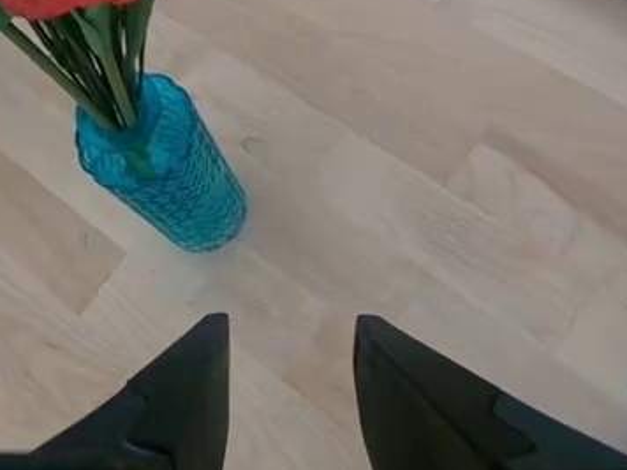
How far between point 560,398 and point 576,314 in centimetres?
4.4

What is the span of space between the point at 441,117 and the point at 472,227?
0.224 feet

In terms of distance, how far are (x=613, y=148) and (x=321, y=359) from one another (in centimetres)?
19.7

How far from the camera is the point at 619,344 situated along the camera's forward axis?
12.04 inches

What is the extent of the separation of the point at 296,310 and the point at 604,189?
178mm

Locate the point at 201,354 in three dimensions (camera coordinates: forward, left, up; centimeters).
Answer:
(8.2, 1.7, -1.8)

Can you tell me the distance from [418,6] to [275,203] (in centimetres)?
15.3

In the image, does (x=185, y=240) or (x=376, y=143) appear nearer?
(x=185, y=240)

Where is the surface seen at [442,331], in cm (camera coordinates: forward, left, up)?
(31.2, -6.7, -5.1)

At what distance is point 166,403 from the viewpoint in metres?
0.066

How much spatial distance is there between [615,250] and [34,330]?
0.329m

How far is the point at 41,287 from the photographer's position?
331 millimetres

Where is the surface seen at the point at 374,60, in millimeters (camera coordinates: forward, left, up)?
(354, -36, 107)

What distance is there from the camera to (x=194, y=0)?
37.4 cm

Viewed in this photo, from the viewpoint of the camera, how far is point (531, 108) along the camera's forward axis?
34.0cm

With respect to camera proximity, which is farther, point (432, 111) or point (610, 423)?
point (432, 111)

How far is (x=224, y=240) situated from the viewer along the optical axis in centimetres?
32.3

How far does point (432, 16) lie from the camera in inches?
14.13

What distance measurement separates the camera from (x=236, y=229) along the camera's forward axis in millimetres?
326

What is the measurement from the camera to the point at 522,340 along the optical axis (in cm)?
30.9

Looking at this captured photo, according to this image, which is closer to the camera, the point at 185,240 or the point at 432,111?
the point at 185,240
